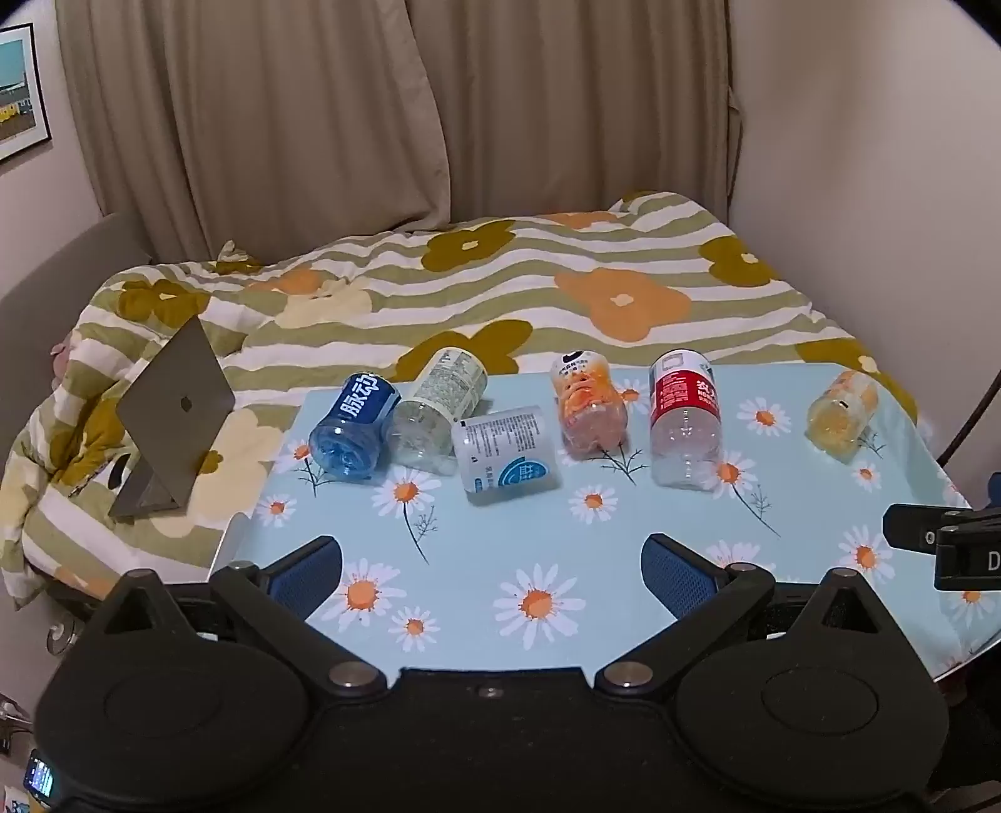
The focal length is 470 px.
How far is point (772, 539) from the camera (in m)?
0.32
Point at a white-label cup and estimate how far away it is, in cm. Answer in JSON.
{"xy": [507, 456], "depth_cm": 35.5}
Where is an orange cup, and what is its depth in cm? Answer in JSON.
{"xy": [589, 399], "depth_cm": 37.7}
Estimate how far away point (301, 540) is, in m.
0.37
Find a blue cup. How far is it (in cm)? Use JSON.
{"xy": [354, 428], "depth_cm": 38.4}
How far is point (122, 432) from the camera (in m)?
0.77
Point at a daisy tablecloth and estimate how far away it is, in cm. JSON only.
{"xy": [501, 563], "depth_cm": 34.1}
